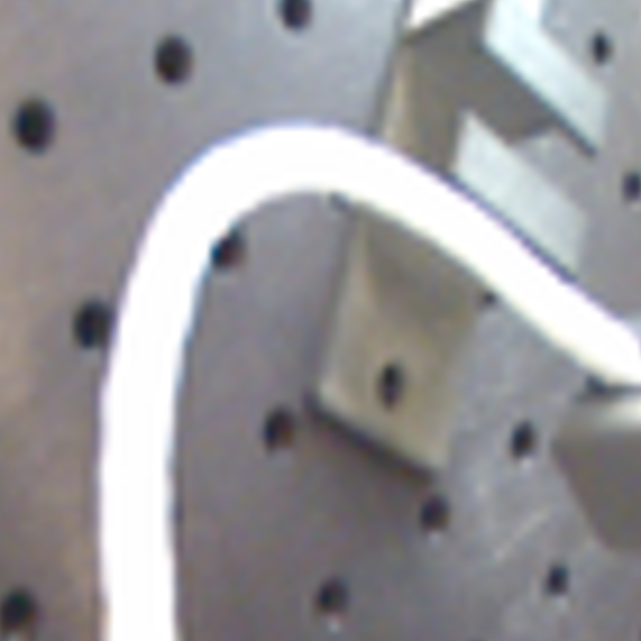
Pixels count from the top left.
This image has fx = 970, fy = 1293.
(1) Depth reading at the spot at x=96, y=444?
Solution: 5.7 in
(2) I need to know if the spot at x=471, y=480 is closer than 12 in to the camera.
Solution: yes
(3) The spot at x=151, y=13 is how far from the camera?
Solution: 6.0 in
